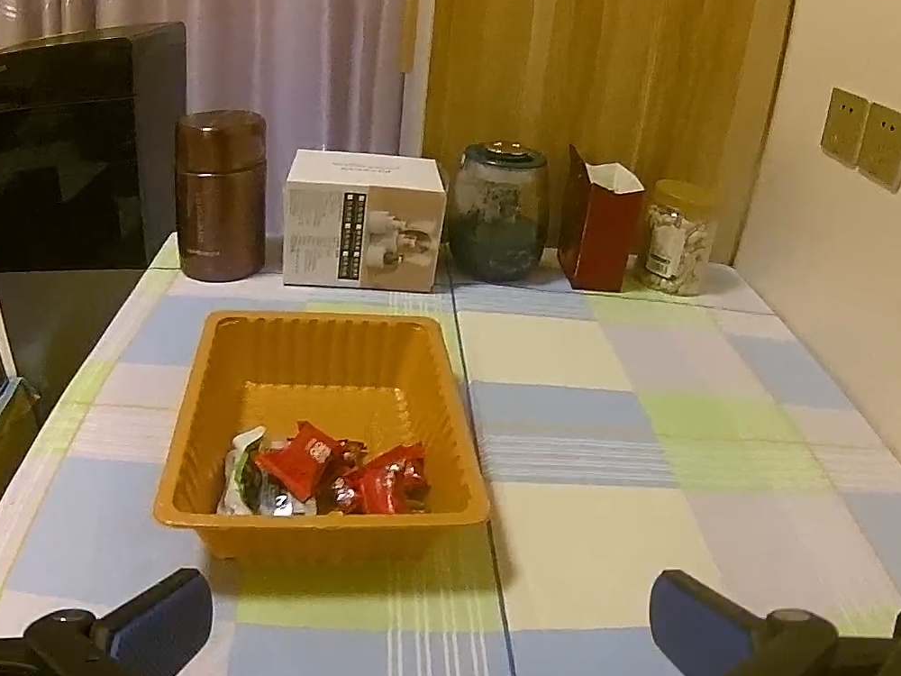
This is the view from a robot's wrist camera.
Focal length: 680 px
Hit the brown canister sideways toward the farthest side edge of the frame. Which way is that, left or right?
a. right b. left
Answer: a
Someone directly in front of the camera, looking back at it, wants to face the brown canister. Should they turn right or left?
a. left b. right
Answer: b
